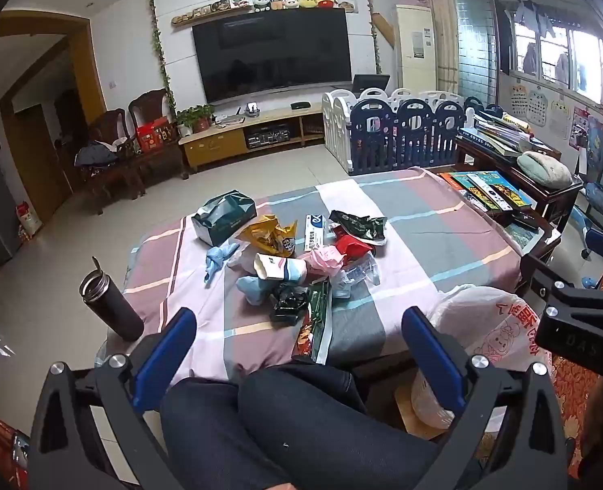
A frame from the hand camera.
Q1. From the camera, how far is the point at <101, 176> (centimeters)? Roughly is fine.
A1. 196 cm

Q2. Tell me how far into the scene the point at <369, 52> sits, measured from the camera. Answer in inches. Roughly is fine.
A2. 89 in

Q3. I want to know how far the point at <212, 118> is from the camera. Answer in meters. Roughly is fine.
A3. 2.32 m

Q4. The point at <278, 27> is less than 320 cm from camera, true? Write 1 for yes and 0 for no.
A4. 1

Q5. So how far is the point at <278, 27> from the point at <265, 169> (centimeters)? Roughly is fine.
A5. 164 cm

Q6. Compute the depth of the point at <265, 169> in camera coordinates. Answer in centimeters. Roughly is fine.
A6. 221 cm

